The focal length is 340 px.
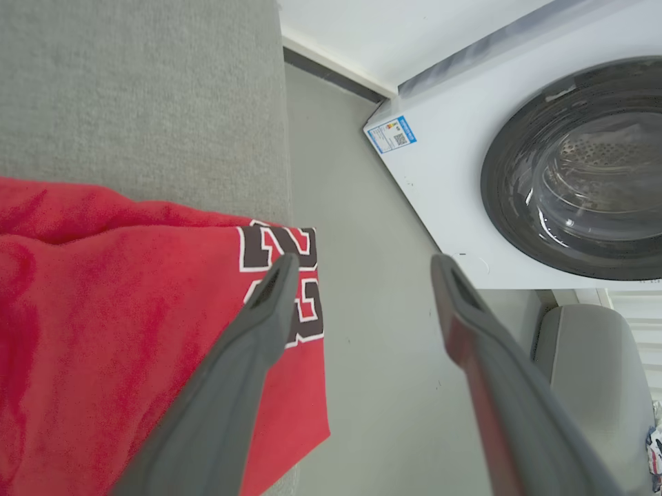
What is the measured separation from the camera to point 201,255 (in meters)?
0.164

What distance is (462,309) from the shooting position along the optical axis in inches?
3.19

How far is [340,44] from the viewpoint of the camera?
25.17 inches

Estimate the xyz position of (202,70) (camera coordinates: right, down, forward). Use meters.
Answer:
(-0.074, -0.103, 0.198)

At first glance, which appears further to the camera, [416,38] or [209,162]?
[416,38]

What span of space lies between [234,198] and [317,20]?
0.533 metres

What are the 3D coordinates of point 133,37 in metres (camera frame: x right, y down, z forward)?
(-0.099, -0.106, 0.173)

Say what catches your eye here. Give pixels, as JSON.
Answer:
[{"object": "white front-loading washing machine", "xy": [609, 165]}, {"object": "garment", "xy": [58, 311]}]

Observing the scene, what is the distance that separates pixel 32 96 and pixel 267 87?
13.0 centimetres

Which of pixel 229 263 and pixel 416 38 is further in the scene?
pixel 416 38

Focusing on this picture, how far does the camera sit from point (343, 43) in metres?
0.636

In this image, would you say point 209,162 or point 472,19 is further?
point 472,19

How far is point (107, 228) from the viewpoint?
145mm

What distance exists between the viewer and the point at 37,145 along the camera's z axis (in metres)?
0.144

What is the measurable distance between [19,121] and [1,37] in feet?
0.114

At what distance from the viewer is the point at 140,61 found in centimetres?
17.5

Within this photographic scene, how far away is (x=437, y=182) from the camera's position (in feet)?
2.269

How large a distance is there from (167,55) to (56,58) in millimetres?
51
